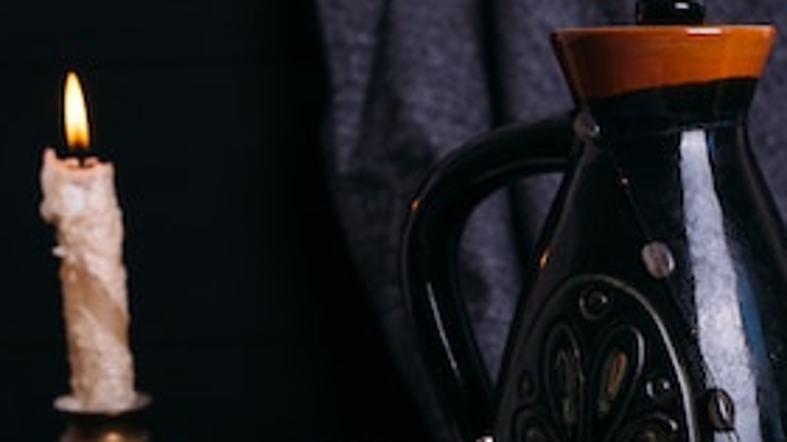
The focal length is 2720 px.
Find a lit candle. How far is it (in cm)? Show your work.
Position in the image: (88, 264)
Edge pixels: (68, 74), (107, 412)
Span in pixels = sqrt((107 - 68)^2 + (412 - 74)^2) = 340 px
Actual span: about 11.7 cm
Depth = focal length * actual span / span in pixels = 2720 * 11.7 / 340 = 93.6 cm
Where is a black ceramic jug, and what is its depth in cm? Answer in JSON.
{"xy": [665, 373], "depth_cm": 77.8}
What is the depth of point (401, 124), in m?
1.029
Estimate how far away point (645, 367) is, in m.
0.780
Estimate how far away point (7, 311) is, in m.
1.080
